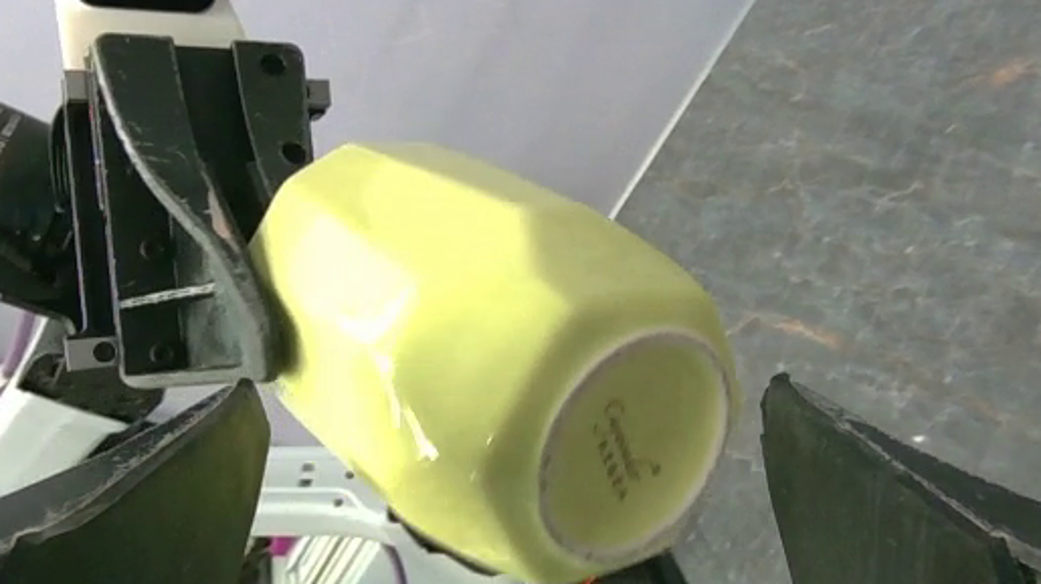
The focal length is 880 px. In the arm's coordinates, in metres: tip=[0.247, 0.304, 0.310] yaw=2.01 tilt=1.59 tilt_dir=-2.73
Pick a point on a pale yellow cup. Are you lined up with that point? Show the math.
Pale yellow cup: at (510, 370)
Going straight down, the gripper lands at: (511, 400)
Gap right in the picture ≈ 0.004 m
Gap up in the picture ≈ 0.004 m
Picture right, in the arm's axes = (cos(yaw), sin(yaw)) = (cos(2.01), sin(2.01)) = (-0.425, 0.905)
Picture up, in the arm's axes = (-sin(yaw), cos(yaw)) = (-0.905, -0.425)
Move = gap right * picture right + gap up * picture up = 0.004 * (-0.425, 0.905) + 0.004 * (-0.905, -0.425) = (-0.005, 0.002) m
Goal = tip + move = (0.247, 0.304) + (-0.005, 0.002) = (0.242, 0.306) m
Distance to move = sqrt((-0.005)^2 + 0.002^2) = 0.005 m
Lined up (within 0.02 m)? 0.005 < 0.02, so yes
